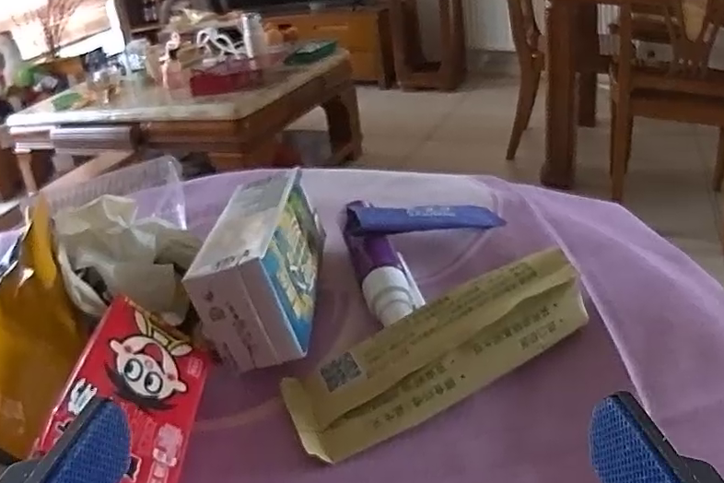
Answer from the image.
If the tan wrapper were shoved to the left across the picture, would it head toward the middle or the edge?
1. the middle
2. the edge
1.
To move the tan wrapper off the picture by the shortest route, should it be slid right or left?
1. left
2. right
2.
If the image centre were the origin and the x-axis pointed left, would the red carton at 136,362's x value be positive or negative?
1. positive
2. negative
1.
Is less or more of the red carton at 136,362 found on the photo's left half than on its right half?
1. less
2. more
2.
